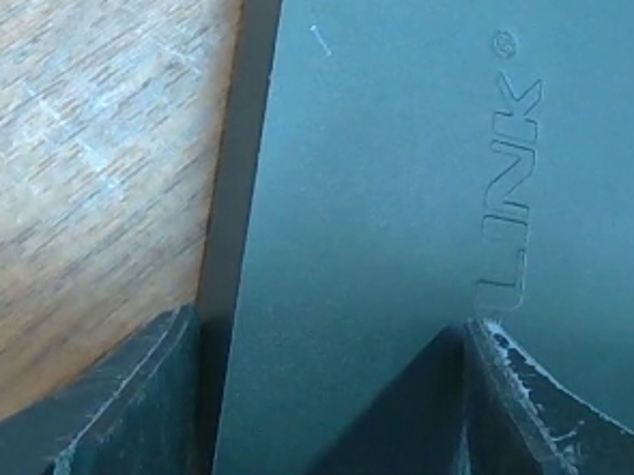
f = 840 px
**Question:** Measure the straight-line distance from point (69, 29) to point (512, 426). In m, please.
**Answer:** Straight line: 0.104 m.

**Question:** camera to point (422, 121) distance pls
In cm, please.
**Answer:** Looks like 14.6 cm.

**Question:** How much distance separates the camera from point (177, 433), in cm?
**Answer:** Roughly 12.0 cm.

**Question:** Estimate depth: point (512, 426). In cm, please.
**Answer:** Roughly 9.5 cm from the viewpoint.

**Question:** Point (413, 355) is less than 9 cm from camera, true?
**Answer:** No.

